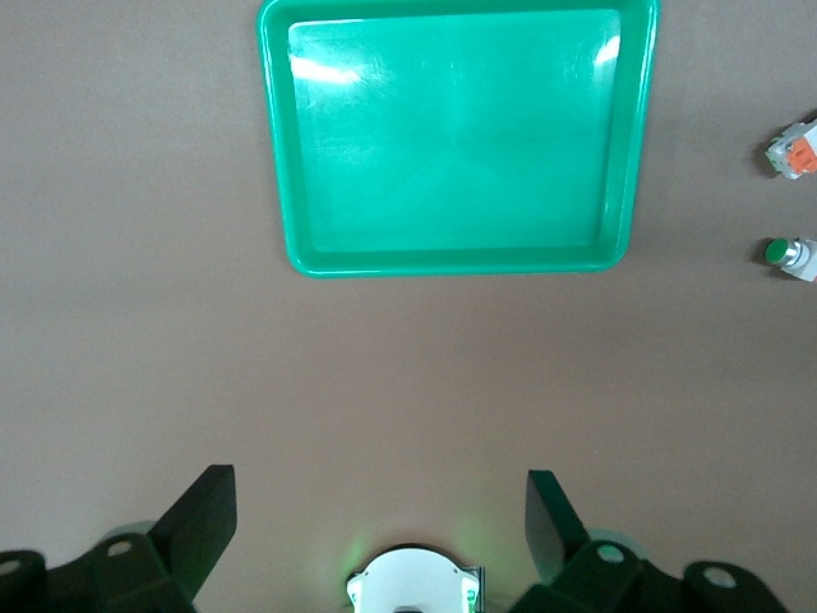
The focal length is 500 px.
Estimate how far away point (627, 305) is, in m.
0.537
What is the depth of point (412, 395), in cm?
58.7
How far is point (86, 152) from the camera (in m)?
0.481
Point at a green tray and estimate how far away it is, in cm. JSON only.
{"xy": [453, 262], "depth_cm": 50.4}
